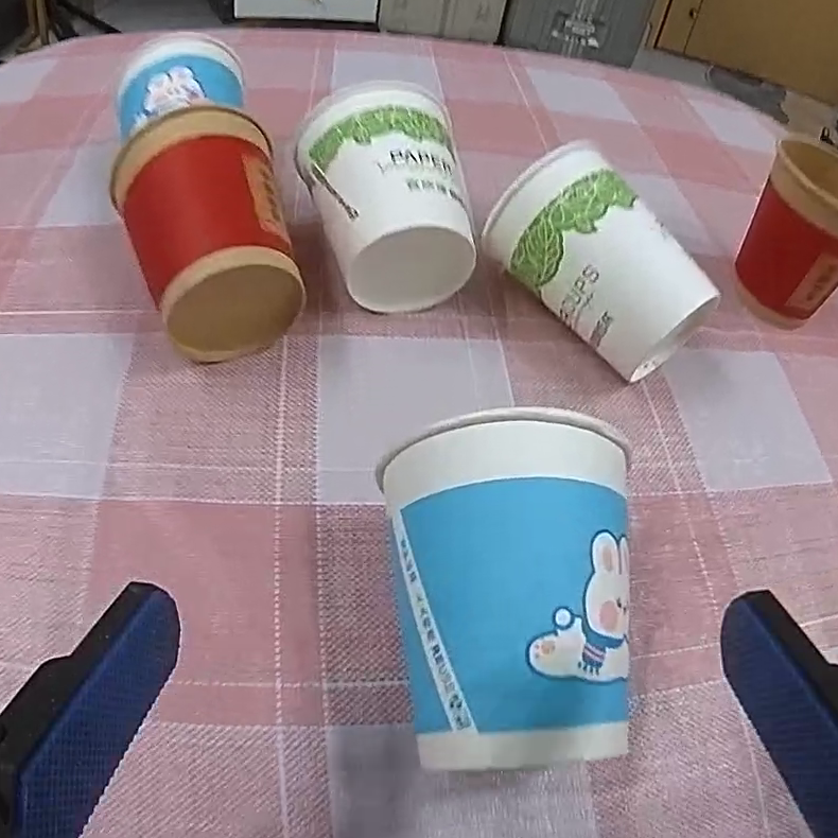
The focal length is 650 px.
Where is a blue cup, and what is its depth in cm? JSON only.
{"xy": [509, 523], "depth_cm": 15.5}
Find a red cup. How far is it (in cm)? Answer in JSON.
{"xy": [822, 212], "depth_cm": 26.8}
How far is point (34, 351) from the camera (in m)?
0.237
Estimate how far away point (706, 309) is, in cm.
25.3
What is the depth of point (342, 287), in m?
0.288
